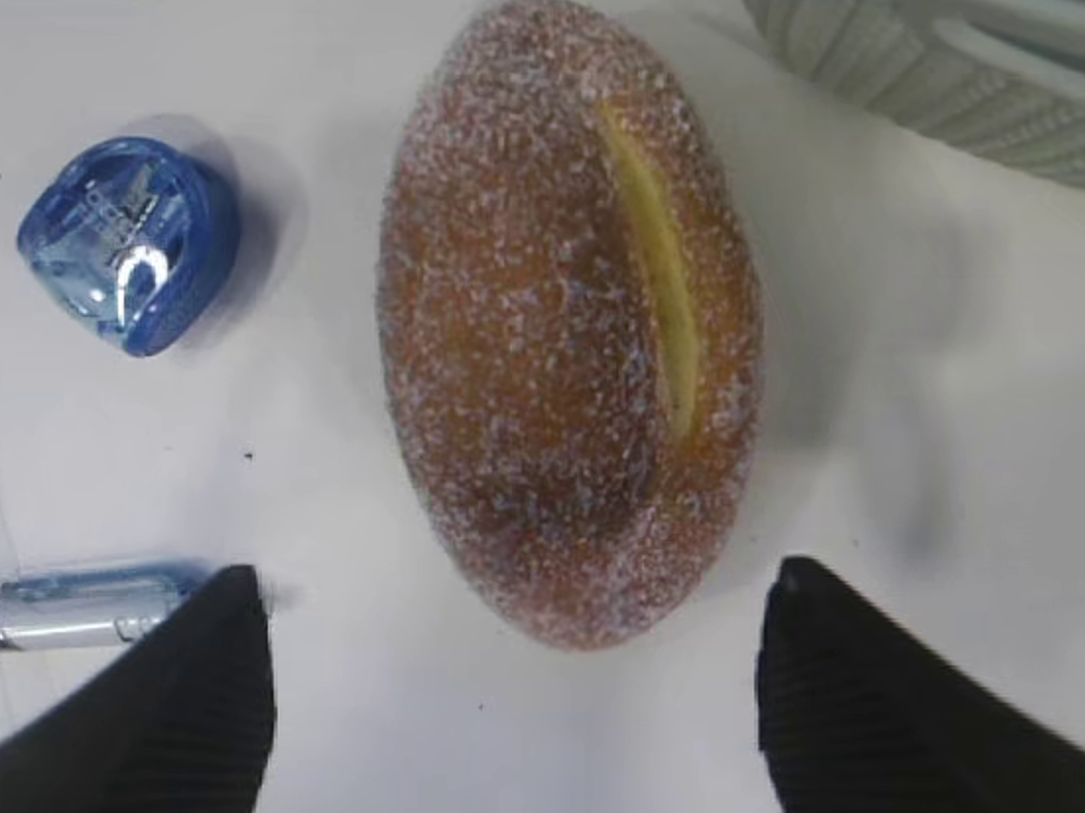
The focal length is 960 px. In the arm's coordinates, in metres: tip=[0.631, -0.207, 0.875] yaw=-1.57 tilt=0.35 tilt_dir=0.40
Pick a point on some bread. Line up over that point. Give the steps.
Bread: pixel (574, 325)
Going straight down, the gripper lands at: (527, 536)
Error right in the picture ≈ 0.007 m
Error up in the picture ≈ 0.032 m
Picture right, in the arm's axes = (cos(yaw), sin(yaw)) = (cos(-1.57), sin(-1.57)) = (0.001, -1.000)
Picture up, in the arm's axes = (-sin(yaw), cos(yaw)) = (1.000, 0.001)
Move = error right × picture right + error up × picture up = 0.007 × (0.001, -1.000) + 0.032 × (1.000, 0.001) = (0.032, -0.007) m
Target = tip + move = (0.631, -0.207) + (0.032, -0.007) = (0.663, -0.214) m
Distance to move = √(0.032² + (-0.007)²) = 0.033 m
Lined up to begin with (within 0.02 m)? 0.033 ≥ 0.02, so no
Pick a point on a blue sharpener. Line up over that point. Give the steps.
Blue sharpener: pixel (130, 237)
Going straight down, the gripper lands at: (527, 536)
Error right in the picture ≈ -0.083 m
Error up in the picture ≈ 0.047 m
Picture right, in the arm's axes = (cos(yaw), sin(yaw)) = (cos(-1.57), sin(-1.57)) = (0.001, -1.000)
Picture up, in the arm's axes = (-sin(yaw), cos(yaw)) = (1.000, 0.001)
Move = error right × picture right + error up × picture up = -0.083 × (0.001, -1.000) + 0.047 × (1.000, 0.001) = (0.047, 0.083) m
Target = tip + move = (0.631, -0.207) + (0.047, 0.083) = (0.678, -0.124) m
Distance to move = √(0.047² + 0.083²) = 0.095 m
Lined up to begin with (within 0.02 m)? 0.095 ≥ 0.02, so no
